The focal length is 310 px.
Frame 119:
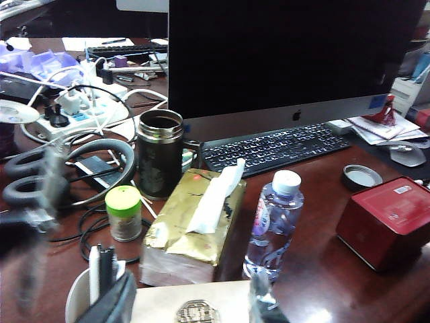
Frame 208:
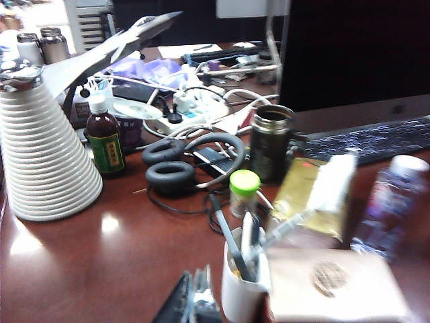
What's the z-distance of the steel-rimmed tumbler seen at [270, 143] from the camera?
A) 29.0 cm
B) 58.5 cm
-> B
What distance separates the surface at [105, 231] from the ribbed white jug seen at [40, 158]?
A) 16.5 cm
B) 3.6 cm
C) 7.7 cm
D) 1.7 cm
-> A
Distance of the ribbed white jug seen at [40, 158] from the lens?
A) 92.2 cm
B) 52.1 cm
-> B
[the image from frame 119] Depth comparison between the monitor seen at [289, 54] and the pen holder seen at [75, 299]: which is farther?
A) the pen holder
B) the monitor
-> B
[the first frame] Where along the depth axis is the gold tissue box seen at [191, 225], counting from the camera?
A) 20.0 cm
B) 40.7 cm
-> B
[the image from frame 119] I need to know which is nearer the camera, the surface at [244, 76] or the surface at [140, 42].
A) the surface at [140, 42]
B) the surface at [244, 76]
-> B
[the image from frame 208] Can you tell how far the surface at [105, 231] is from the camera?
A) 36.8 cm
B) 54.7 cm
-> B
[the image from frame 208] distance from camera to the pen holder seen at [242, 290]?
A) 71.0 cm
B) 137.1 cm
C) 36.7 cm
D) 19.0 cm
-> C
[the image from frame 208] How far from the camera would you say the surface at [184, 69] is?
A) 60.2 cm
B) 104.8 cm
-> B
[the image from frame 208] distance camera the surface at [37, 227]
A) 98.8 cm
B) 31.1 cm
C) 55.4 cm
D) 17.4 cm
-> C
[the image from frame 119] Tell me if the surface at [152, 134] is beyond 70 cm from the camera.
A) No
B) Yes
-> A
